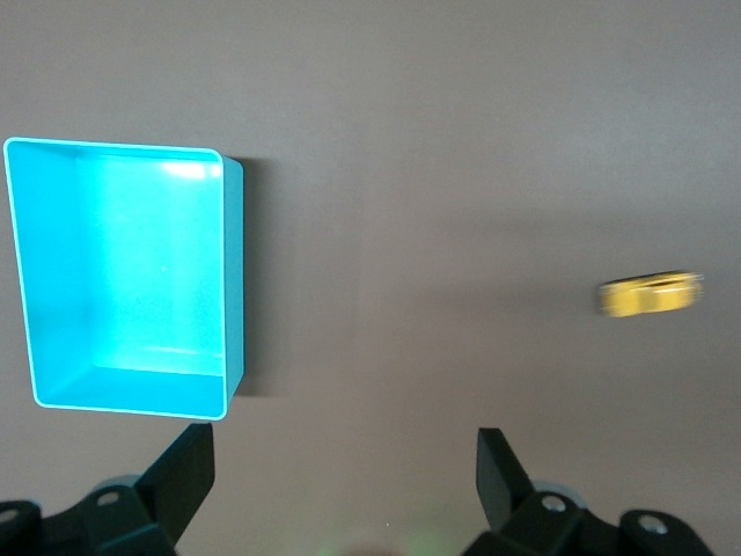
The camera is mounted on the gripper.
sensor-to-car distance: 58.7 centimeters
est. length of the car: 13.9 centimeters
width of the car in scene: 5.3 centimeters
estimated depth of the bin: 57.9 centimeters
